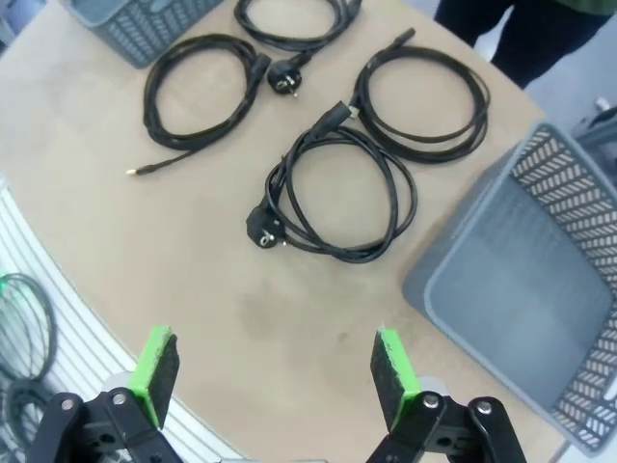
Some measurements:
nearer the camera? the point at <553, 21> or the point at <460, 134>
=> point at <460, 134>
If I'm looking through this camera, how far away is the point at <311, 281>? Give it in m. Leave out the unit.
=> 0.379
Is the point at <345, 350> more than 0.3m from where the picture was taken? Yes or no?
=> yes
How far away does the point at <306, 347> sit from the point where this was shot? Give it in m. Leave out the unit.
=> 0.373
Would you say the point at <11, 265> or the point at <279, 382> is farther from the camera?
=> point at <11, 265>
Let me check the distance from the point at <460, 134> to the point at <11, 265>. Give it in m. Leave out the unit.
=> 0.848
